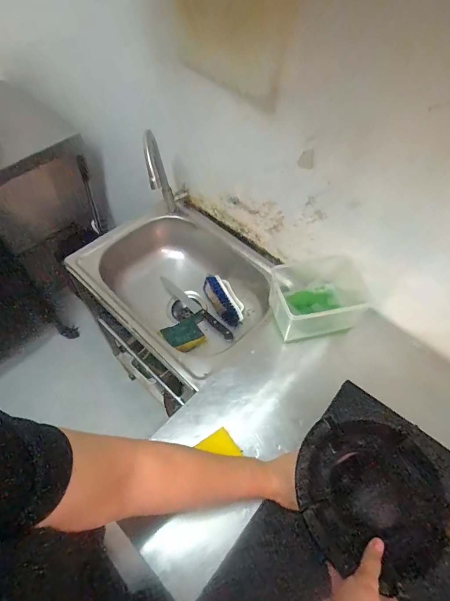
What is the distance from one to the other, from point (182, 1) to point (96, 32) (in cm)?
17.4

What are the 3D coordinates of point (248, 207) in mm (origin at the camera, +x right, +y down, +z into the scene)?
(55, -218, 820)

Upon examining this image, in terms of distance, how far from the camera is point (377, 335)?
70.0cm

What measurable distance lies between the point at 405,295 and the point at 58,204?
4.022 feet

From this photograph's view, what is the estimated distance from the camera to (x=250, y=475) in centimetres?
44.7

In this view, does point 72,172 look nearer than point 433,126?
No

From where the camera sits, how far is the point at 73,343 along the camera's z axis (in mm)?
1638

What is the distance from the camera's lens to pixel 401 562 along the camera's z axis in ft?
1.42

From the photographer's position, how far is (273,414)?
61.2 centimetres

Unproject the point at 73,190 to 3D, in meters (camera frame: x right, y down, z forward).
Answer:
(-0.565, -0.411, 1.297)

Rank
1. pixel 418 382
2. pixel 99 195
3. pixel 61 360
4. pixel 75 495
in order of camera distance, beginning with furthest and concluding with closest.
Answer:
pixel 61 360, pixel 99 195, pixel 418 382, pixel 75 495

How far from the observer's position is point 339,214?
657mm

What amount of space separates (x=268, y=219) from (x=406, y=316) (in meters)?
0.36

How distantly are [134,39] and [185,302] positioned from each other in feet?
2.01

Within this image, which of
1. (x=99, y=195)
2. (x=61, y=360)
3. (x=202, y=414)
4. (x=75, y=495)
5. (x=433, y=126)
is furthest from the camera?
(x=61, y=360)

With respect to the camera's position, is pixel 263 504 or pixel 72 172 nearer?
pixel 263 504

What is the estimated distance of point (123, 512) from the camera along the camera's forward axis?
1.196 feet

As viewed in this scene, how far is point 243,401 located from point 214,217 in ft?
1.69

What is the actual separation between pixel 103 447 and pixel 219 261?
0.70m

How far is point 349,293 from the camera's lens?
738 millimetres

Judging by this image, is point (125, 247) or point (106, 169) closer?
point (125, 247)

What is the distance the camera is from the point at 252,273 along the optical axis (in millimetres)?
933

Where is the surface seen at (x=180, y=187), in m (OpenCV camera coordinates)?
(-0.122, -0.309, 0.950)
